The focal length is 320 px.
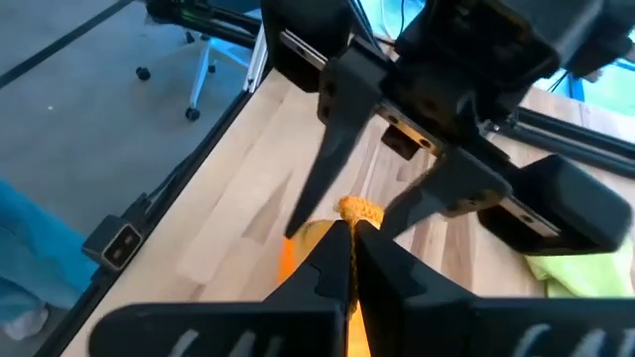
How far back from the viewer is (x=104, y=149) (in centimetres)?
136.7

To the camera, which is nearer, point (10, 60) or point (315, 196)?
point (315, 196)

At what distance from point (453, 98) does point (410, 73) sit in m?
0.02

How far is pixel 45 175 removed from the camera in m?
1.27

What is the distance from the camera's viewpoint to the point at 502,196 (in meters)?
0.14

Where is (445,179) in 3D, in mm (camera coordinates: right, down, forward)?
(54, 0, 141)

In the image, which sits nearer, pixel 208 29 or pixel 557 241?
pixel 557 241

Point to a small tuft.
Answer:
(357,210)

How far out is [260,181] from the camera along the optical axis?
1.490ft

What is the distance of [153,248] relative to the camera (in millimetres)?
382

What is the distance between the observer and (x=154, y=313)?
0.04 metres

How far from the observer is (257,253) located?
0.40 metres

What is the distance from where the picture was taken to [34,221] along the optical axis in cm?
57.3

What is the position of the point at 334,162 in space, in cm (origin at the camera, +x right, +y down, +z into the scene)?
(0.5, -0.8, 15.1)

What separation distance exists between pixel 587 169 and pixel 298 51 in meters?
0.62

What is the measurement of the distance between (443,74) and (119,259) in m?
0.37

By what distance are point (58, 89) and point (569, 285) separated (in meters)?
2.01
